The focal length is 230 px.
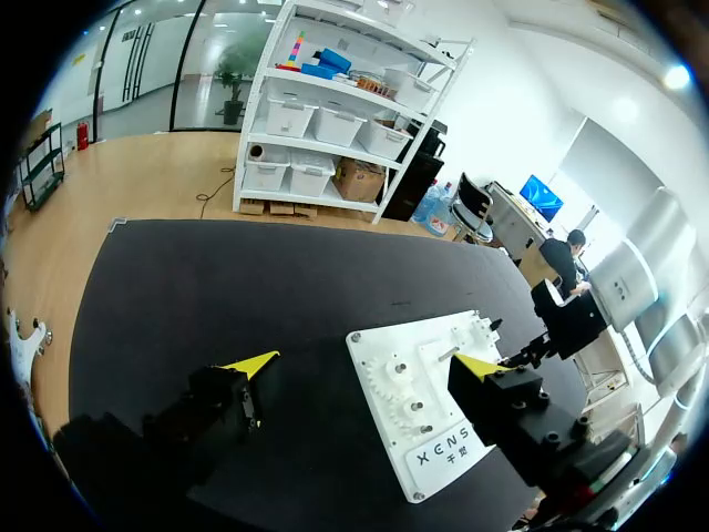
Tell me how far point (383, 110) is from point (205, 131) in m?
1.904

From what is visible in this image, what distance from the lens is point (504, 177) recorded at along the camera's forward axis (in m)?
2.513

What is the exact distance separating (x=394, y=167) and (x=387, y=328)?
1.400m

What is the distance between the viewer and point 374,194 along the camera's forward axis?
5.471 feet

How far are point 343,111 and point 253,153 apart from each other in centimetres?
58.8

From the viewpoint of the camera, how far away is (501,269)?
698 millimetres

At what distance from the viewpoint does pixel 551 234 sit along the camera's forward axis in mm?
2360

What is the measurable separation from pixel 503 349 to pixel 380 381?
0.325 metres

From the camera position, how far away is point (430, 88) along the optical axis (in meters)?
1.074

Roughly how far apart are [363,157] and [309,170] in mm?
349

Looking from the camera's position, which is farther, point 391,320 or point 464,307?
point 464,307

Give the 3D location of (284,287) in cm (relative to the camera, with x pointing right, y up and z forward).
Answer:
(-11.3, -2.3, 31.2)

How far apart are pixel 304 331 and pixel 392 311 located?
0.496 ft

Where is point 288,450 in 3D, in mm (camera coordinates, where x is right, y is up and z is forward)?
(-78, -183, 176)

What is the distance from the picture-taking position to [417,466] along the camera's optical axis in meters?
0.200

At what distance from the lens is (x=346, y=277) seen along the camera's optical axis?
0.377m

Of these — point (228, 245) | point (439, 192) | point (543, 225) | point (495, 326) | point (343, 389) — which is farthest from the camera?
point (543, 225)

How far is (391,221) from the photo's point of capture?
1948 mm

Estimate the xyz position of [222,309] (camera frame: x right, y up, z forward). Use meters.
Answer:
(-0.177, -0.048, 0.248)

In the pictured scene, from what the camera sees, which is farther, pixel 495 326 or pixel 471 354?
pixel 495 326

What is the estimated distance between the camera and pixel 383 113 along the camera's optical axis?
1533 millimetres

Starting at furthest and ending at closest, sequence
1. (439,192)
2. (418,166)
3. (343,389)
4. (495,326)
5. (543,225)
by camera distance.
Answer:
(543,225)
(439,192)
(418,166)
(495,326)
(343,389)

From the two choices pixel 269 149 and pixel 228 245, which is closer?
pixel 228 245
